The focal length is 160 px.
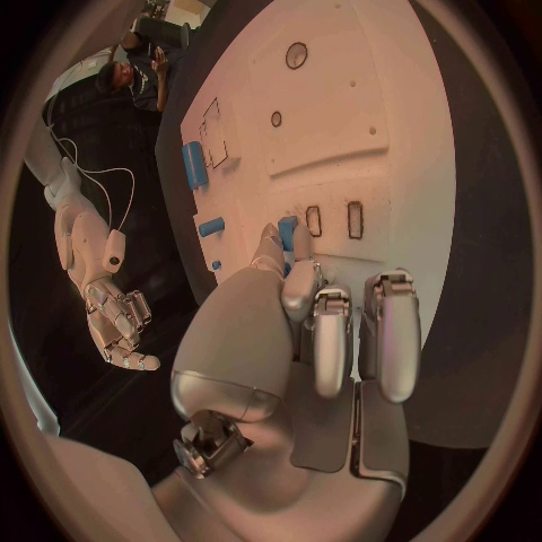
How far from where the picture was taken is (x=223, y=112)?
139mm

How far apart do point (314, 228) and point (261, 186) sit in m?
0.076

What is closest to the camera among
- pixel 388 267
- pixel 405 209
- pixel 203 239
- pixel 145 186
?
pixel 405 209

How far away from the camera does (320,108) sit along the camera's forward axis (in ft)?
0.292

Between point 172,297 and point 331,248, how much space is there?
3.913 ft

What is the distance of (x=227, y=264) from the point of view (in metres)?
0.259

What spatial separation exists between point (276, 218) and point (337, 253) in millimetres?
69

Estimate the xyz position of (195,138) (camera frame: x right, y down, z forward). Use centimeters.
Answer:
(-13.7, -18.7, 20.8)

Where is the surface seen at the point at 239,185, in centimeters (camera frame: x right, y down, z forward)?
(-4.5, -9.0, 18.6)

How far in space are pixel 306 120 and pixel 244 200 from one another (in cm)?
11.4

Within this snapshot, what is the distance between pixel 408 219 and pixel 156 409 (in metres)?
0.842

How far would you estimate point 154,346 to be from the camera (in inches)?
28.11

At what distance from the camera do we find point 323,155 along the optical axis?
0.103 m

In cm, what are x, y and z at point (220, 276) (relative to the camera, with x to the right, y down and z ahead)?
(-11.1, 0.7, 30.6)

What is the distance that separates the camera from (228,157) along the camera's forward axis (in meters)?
0.156

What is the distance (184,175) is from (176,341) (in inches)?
29.52

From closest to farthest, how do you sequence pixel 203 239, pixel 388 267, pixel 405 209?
pixel 405 209, pixel 388 267, pixel 203 239

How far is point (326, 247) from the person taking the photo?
133 millimetres

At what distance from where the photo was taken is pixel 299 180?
0.432 feet

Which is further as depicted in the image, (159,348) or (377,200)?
(159,348)

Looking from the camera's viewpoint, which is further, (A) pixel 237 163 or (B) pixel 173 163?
(B) pixel 173 163

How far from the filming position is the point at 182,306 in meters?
1.015

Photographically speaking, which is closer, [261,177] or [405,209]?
[405,209]
